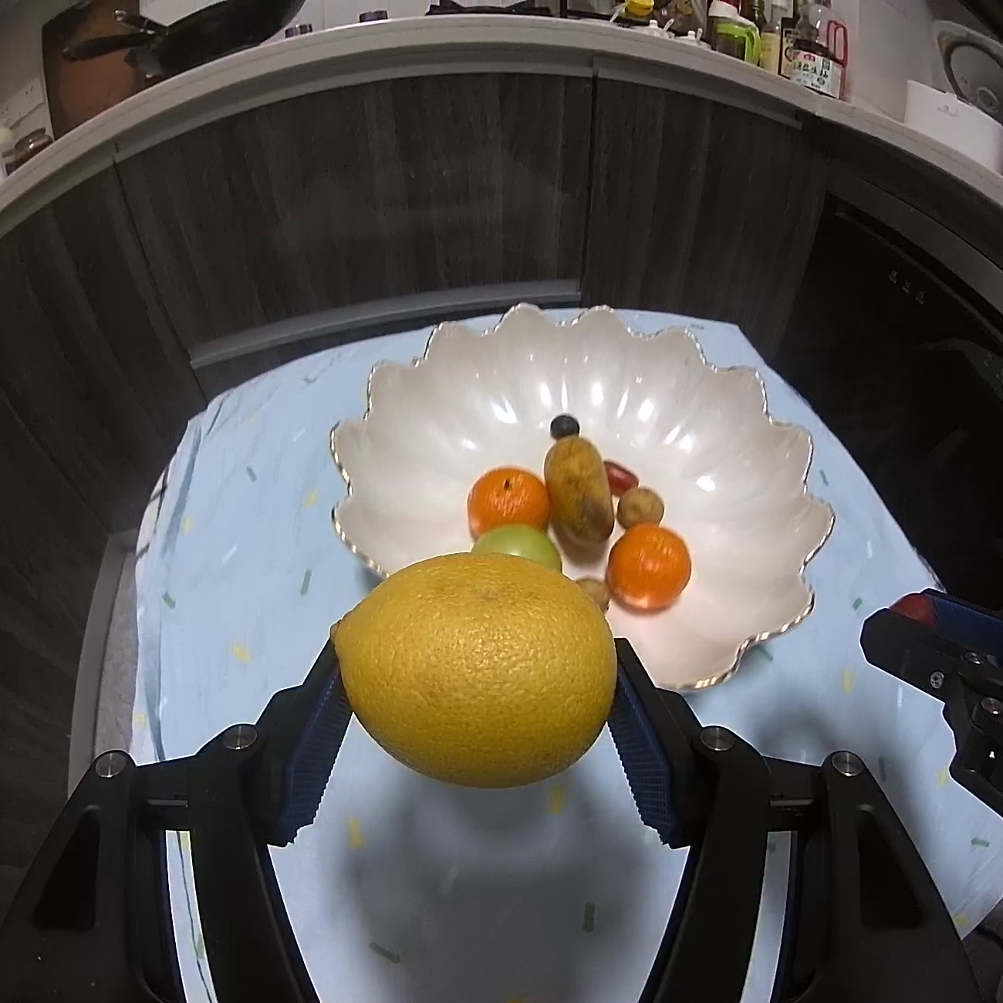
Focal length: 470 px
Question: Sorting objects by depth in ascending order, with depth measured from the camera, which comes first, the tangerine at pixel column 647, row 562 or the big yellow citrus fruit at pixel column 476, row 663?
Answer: The big yellow citrus fruit

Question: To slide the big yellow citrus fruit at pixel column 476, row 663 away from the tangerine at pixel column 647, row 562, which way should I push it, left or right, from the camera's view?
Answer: Left

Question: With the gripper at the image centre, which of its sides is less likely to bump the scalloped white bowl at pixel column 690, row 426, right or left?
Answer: Left

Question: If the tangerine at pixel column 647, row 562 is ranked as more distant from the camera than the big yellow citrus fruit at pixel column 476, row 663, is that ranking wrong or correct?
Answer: Correct

